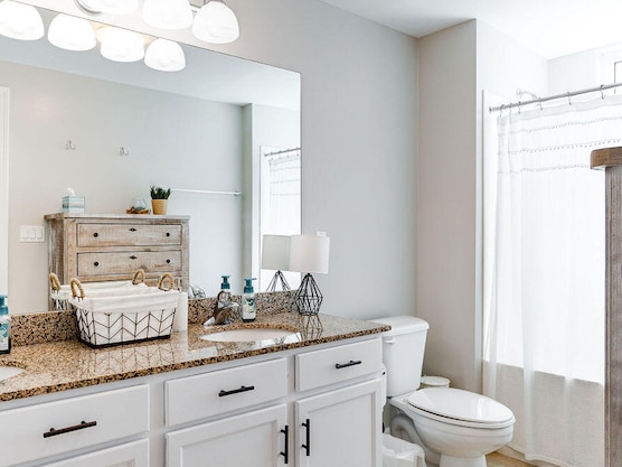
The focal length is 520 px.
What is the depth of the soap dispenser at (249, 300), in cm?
232.0
